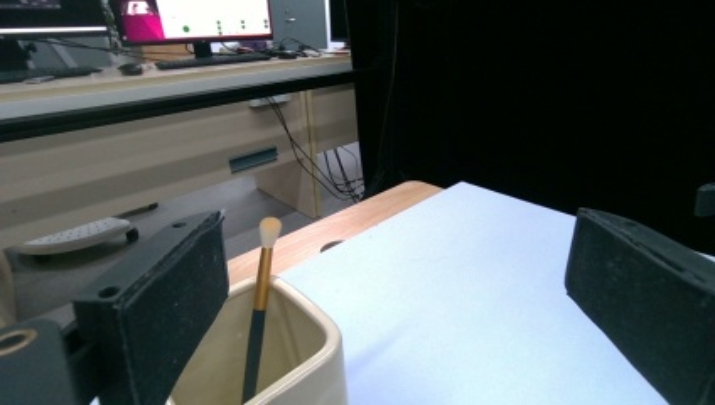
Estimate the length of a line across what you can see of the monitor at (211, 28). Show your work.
True size ≈ 59.6 cm
Opposite edges: (117, 28), (272, 28)
Size in pixels = 272 - 117 = 155 px
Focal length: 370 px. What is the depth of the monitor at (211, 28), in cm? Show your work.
Distance from the camera = focal length · true size / size in pixels = 370 · 59.6 / 155 = 142.3 cm
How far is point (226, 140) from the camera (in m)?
1.375
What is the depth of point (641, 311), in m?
0.072
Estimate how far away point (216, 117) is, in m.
1.317
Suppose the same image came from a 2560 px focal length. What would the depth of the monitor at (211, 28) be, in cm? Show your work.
Distance from the camera = focal length · true size / size in pixels = 2560 · 59.6 / 155 = 984.4 cm
